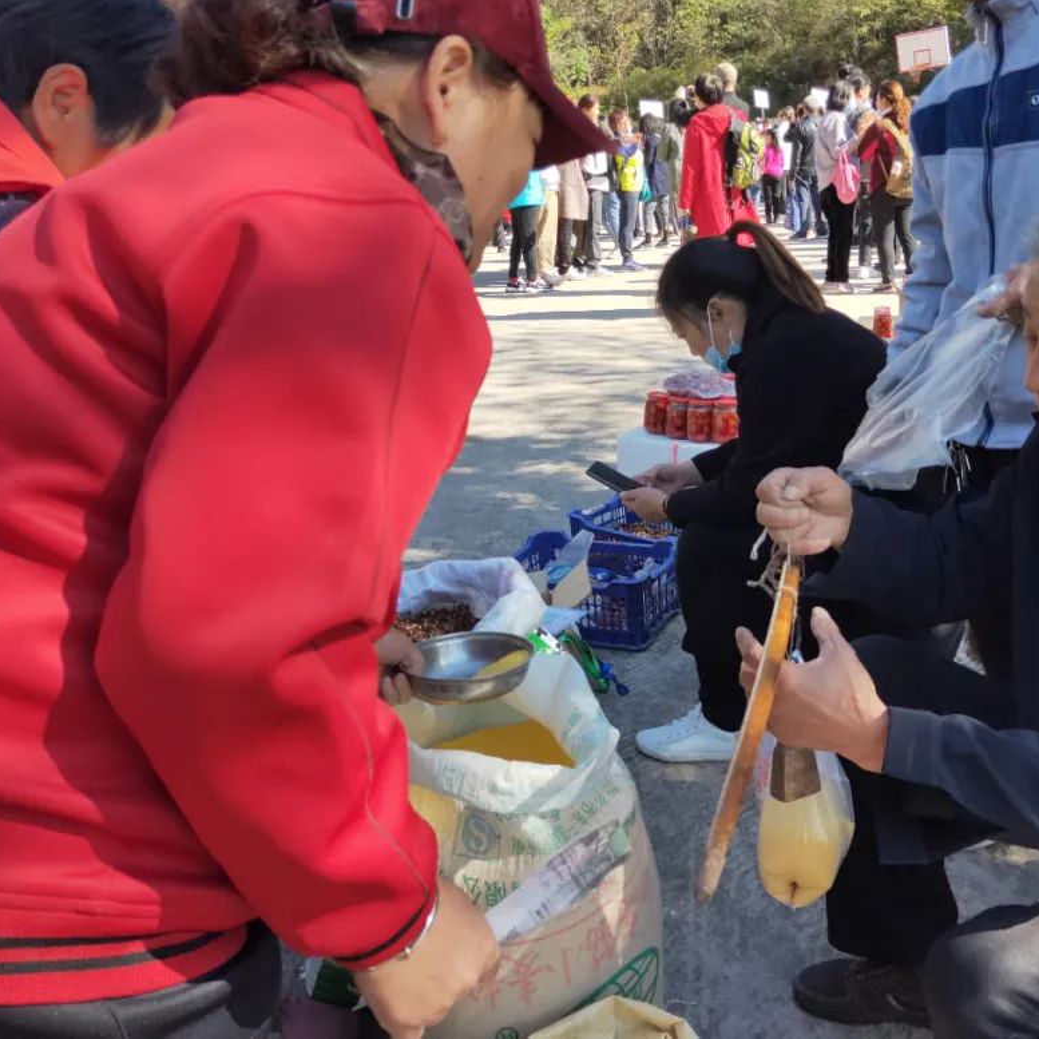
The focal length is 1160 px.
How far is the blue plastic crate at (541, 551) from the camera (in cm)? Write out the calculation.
Opposite edges: (562, 530), (527, 572)
Real span ≈ 20.0 cm
Span in the image = √((562 - 527)² + (572 - 530)²) = 55 px
Distance from the camera = focal length × real span / span in the image = 1160 × 20.0 / 55 = 421.8 cm
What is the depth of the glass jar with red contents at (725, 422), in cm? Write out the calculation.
Opposite edges: (724, 395), (724, 443)
Real span ≈ 17.9 cm
Span in the image = 443 - 395 = 48 px
Distance from the camera = focal length × real span / span in the image = 1160 × 17.9 / 48 = 432.6 cm
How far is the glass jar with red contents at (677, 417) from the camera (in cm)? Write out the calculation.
Opposite edges: (678, 395), (675, 439)
Real span ≈ 17.2 cm
Span in the image = √((678 - 675)² + (439 - 395)²) = 44 px
Distance from the camera = focal length × real span / span in the image = 1160 × 17.2 / 44 = 453.5 cm
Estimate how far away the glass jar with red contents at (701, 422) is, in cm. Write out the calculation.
Opposite edges: (701, 398), (701, 443)
Real span ≈ 17.1 cm
Span in the image = 443 - 398 = 45 px
Distance from the camera = focal length × real span / span in the image = 1160 × 17.1 / 45 = 440.8 cm
